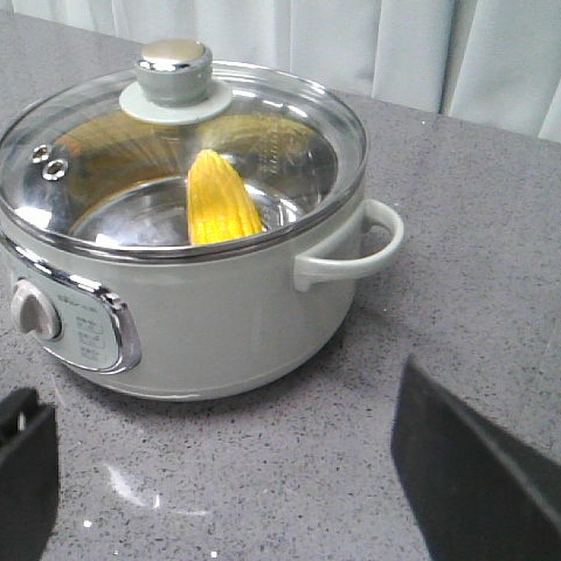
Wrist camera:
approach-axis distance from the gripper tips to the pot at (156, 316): 18.2 centimeters
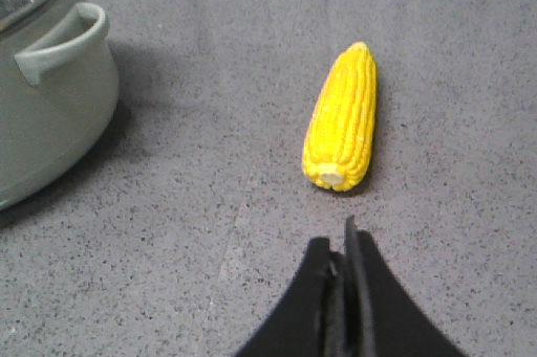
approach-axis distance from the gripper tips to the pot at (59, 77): 25.6 centimeters
